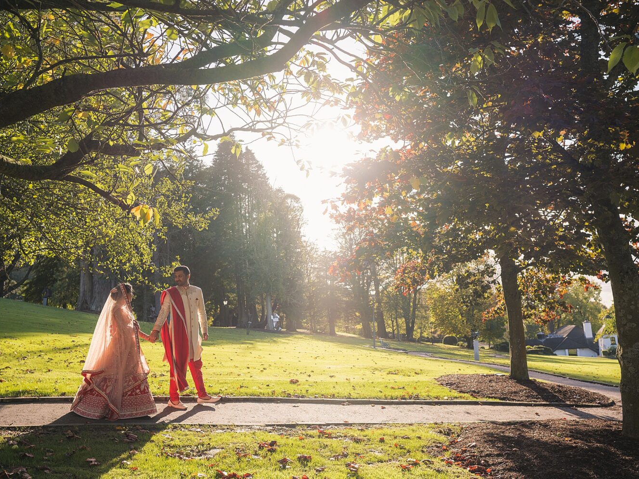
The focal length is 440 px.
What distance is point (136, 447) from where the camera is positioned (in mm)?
5665

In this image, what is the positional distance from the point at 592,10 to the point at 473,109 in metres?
2.54

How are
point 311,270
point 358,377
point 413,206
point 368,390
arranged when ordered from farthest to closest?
point 311,270
point 358,377
point 368,390
point 413,206

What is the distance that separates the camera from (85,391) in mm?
7031

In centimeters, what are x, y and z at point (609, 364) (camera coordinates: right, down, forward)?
(2107, 905, 3148)

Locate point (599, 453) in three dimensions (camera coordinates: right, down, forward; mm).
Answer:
(3905, 2979, 6049)

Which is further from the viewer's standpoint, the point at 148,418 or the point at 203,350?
the point at 203,350

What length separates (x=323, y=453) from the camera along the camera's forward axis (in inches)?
228

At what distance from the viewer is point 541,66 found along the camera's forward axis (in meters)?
6.88

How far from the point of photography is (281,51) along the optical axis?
3.92 metres

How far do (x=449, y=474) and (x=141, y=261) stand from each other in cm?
1477

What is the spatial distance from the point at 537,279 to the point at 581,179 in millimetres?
7687

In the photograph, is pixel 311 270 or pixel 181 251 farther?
pixel 311 270

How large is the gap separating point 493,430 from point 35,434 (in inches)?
269

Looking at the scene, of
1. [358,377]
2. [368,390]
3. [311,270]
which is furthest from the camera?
[311,270]

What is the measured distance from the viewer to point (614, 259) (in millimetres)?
7277

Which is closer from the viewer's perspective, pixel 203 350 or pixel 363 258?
pixel 363 258

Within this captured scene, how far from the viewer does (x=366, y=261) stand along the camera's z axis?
41.0 feet

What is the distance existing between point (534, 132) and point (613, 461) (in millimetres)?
5079

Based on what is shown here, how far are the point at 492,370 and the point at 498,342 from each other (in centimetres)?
4344

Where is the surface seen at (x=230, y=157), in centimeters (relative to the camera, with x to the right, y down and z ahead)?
(-953, -876, 4757)

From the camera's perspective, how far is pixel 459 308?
3709 cm

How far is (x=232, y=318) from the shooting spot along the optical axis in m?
55.9
